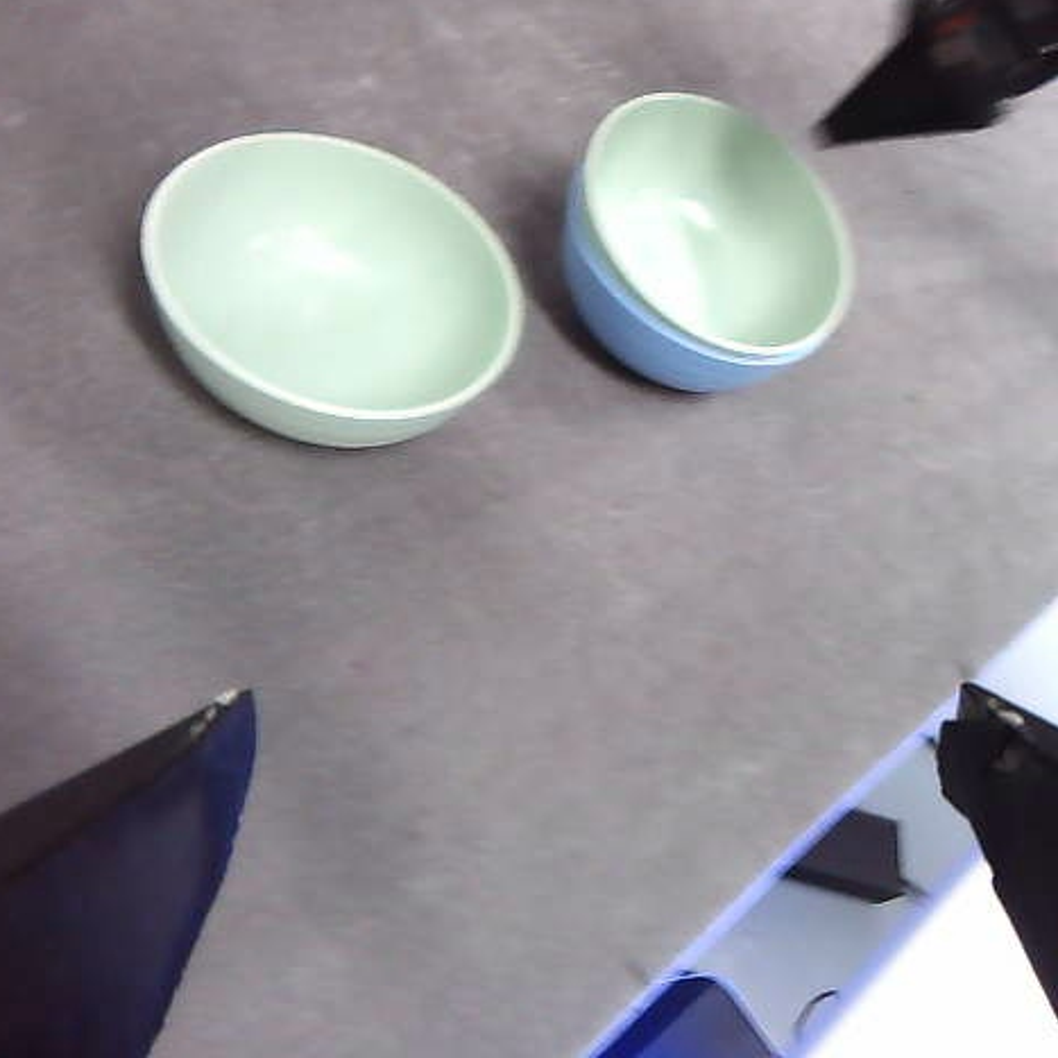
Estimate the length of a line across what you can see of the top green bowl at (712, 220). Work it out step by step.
True size ≈ 14.1 cm
Edge pixels: (608, 116), (826, 334)
Apparent size = √((826 - 608)² + (334 - 116)²) = 308 px
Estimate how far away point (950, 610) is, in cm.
50.1
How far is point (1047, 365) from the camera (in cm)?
64.4
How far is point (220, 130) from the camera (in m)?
0.472
